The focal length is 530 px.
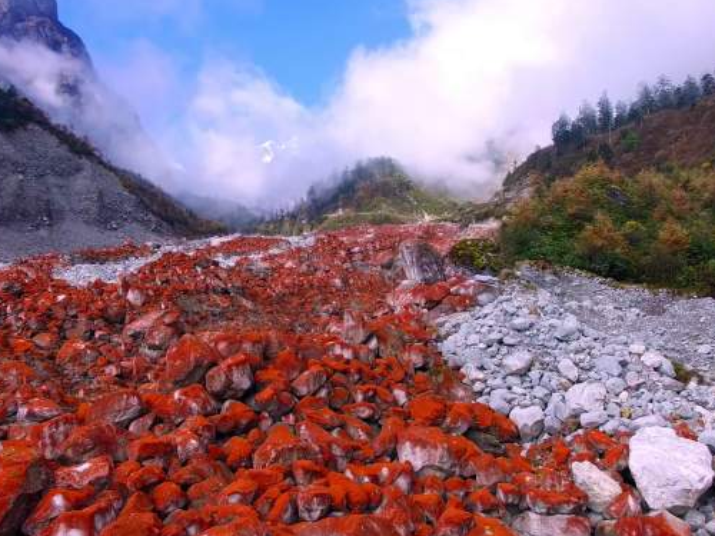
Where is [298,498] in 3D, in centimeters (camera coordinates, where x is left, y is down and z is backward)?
(64, 247, -570)

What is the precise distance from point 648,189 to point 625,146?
2446 inches

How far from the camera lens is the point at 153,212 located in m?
55.6

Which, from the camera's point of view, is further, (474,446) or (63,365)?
(63,365)

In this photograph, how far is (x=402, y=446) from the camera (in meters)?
6.99

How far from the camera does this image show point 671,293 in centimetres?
1464

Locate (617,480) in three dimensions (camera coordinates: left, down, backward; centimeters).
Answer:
(-323, 265, -664)

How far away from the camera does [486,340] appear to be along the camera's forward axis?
10.4 metres

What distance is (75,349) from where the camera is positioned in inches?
344

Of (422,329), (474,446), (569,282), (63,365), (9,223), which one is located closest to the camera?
(474,446)

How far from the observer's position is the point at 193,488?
5.83 meters

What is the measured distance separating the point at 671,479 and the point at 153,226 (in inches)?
2082

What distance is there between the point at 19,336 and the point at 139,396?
134 inches

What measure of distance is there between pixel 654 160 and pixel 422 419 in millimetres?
72229

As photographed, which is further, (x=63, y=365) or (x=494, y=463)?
(x=63, y=365)

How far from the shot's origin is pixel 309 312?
1261 cm

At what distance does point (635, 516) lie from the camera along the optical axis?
19.7ft

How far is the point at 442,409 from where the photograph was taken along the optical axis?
793 centimetres

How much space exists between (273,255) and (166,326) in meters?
10.3

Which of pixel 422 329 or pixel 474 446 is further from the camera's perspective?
pixel 422 329

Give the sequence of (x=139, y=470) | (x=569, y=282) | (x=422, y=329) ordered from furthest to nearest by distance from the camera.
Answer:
(x=569, y=282) > (x=422, y=329) > (x=139, y=470)

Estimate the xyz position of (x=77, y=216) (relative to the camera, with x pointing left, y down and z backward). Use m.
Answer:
(25.13, -4.62, -47.67)

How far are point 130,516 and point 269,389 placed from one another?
275cm
